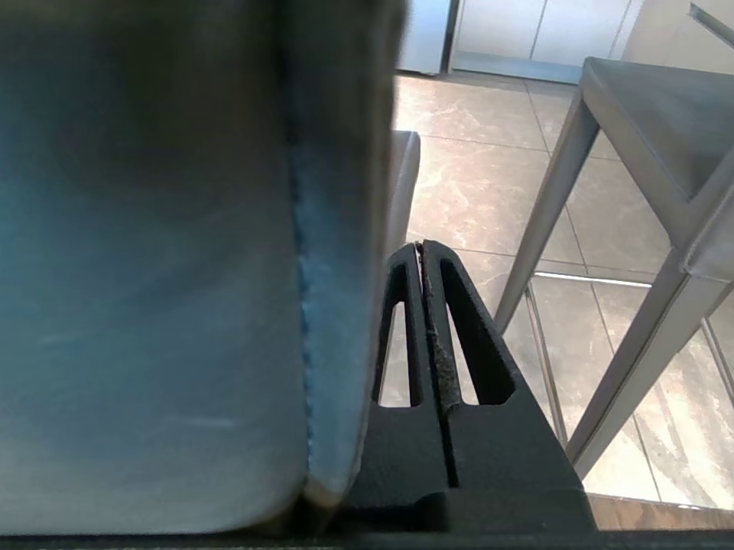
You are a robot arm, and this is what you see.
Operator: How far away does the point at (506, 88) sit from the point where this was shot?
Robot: roughly 208.7 centimeters
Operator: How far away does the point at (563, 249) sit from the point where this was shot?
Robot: roughly 131.1 centimeters
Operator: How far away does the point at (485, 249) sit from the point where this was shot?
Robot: roughly 129.2 centimeters
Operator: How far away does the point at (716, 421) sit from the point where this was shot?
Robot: roughly 94.4 centimeters
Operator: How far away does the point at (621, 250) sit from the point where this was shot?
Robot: roughly 132.5 centimeters
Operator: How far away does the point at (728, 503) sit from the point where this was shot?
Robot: roughly 82.2 centimeters
